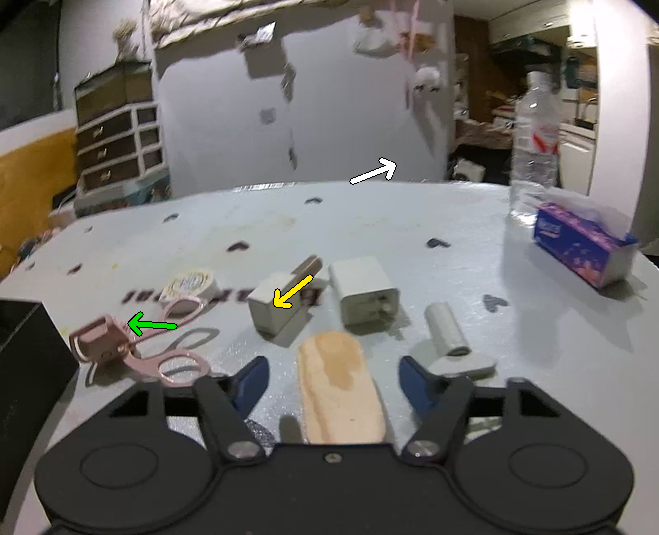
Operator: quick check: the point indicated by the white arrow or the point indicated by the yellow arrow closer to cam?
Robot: the point indicated by the yellow arrow
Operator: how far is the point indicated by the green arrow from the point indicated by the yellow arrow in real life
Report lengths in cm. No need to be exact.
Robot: about 15 cm
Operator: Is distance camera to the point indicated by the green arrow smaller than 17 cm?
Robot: no
